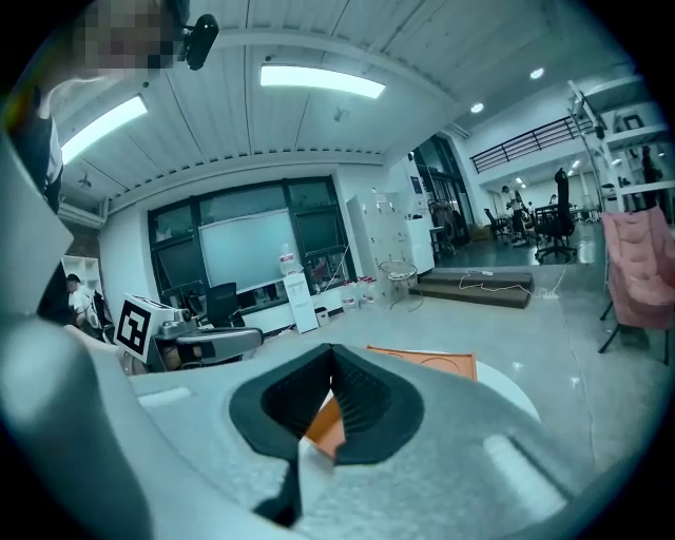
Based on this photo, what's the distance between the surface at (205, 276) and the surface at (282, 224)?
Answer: 1.64 m
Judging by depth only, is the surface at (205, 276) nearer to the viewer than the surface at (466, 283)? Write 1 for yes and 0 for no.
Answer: 0
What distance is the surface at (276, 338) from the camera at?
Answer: 2.24 m
